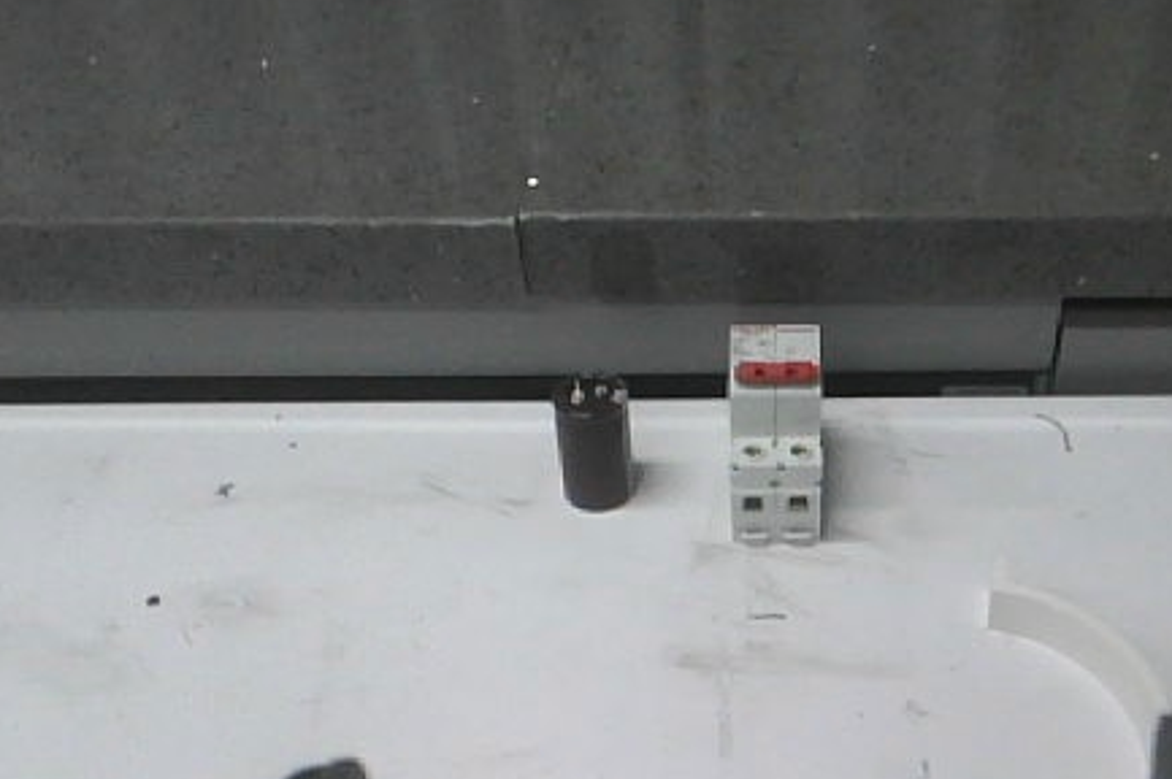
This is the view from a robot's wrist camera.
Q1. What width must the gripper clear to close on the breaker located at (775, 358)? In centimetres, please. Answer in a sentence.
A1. A gripper closing on the breaker located at (775, 358) needs an opening of about 3.4 cm.

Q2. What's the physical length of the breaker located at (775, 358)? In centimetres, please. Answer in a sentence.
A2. The real-world length of the breaker located at (775, 358) comes to approximately 8.3 cm.

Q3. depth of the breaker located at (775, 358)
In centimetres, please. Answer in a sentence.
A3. In camera coordinates, the breaker located at (775, 358) has a depth of 50.0 cm.

